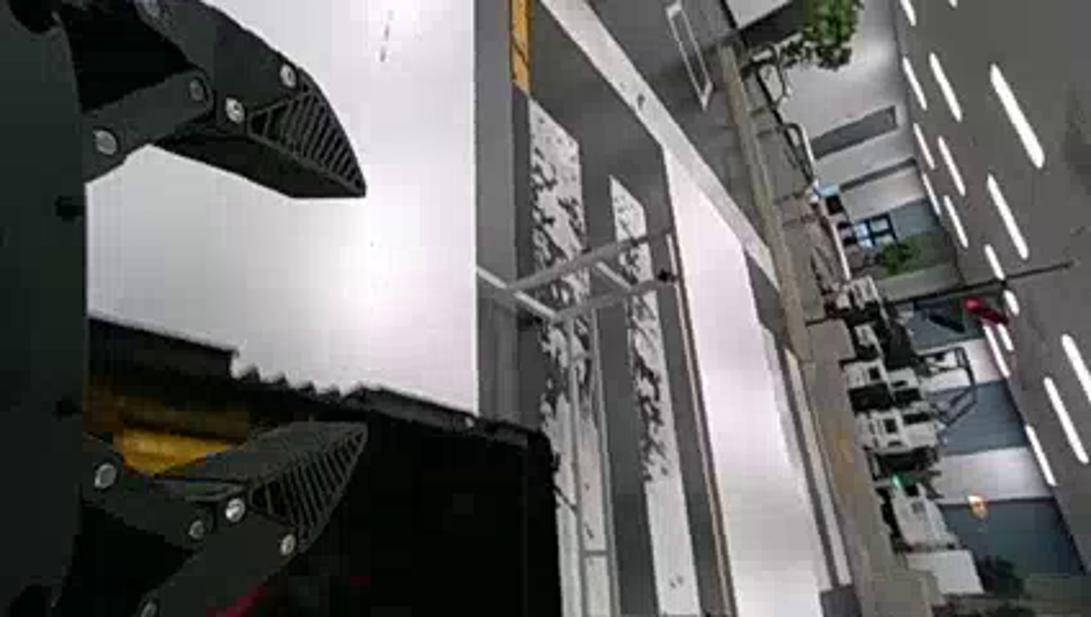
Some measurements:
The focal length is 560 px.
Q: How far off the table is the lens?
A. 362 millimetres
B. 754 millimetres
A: A
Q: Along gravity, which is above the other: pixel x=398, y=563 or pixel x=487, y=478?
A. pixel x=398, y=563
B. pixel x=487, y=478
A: B
